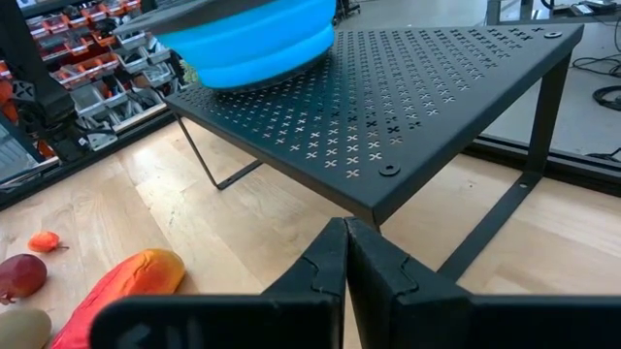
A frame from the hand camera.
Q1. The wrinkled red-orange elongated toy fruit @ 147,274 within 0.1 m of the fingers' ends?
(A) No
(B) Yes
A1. (A) No

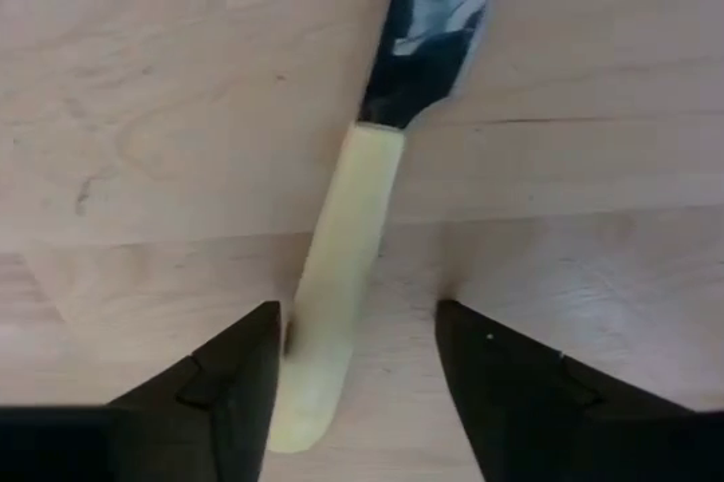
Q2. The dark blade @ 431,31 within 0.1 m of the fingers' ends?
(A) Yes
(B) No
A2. (A) Yes

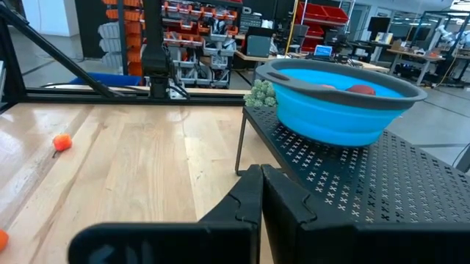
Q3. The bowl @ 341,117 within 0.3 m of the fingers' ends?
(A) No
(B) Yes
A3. (B) Yes

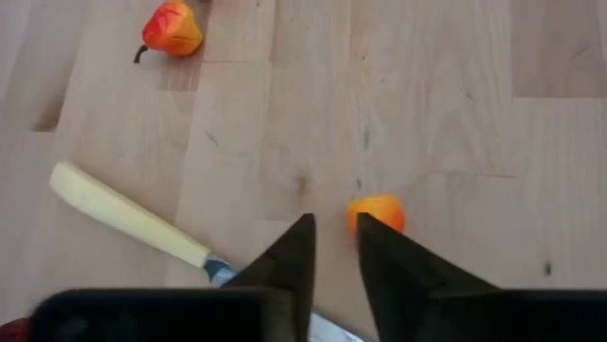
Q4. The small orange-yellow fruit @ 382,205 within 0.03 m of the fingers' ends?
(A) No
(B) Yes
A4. (A) No

